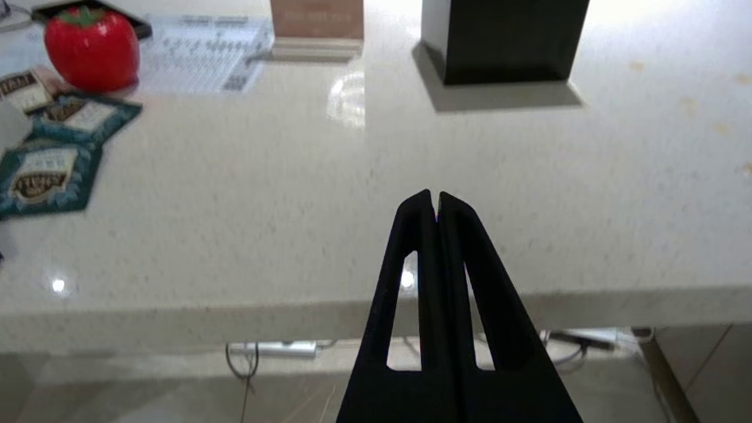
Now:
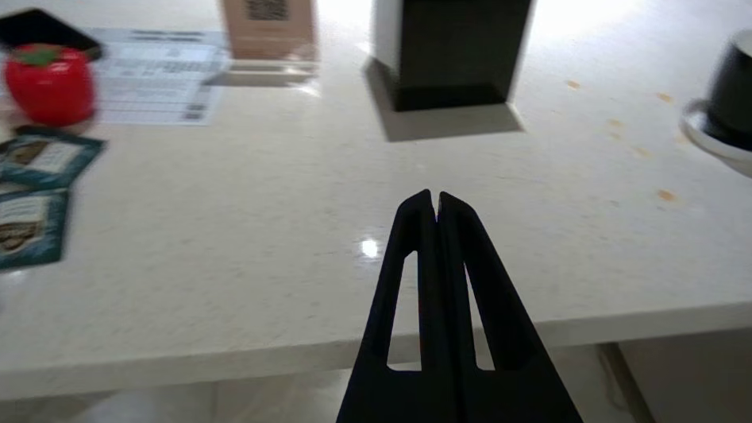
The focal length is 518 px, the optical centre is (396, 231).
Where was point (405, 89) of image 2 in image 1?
[454, 67]
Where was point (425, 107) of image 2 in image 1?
[476, 82]
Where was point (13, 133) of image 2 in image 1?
[53, 98]
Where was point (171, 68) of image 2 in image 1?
[216, 47]
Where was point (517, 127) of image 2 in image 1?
[577, 103]
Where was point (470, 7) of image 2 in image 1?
out of view
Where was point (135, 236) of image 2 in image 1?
[163, 190]
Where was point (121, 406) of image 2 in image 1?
[149, 418]
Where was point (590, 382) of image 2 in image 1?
[644, 418]
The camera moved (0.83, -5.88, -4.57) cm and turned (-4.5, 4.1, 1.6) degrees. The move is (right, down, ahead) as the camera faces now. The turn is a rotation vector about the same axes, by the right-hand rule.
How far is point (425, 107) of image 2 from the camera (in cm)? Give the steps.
In image 1: (476, 82)
Lens distortion: small
Without the rotation = (476, 82) rotated by (4.5, -4.1, -1.6) degrees = (435, 37)
Disparity in y = 37 - 107 = -70 px
Pixels from centre = 37 - 231 = -194 px
Depth = (focal length * move down - pixels from centre * move ahead) / disparity = (518 * (-5.88) - (-194) * (-4.57)) / (-70) = (-3045.84 - 886.58) / (-70) = -3932.42 / (-70) = 56.2 cm
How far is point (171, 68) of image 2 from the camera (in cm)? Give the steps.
In image 1: (216, 47)
Lens distortion: small
Without the rotation = (216, 47) rotated by (4.5, -4.1, -1.6) degrees = (161, 0)
Disparity in y = 0 - 68 = -68 px
Pixels from centre = 0 - 231 = -231 px
Depth = (focal length * move down - pixels from centre * move ahead) / disparity = (518 * (-5.88) - (-231) * (-4.57)) / (-68) = (-3045.84 - 1055.67) / (-68) = -4101.51 / (-68) = 60.3 cm
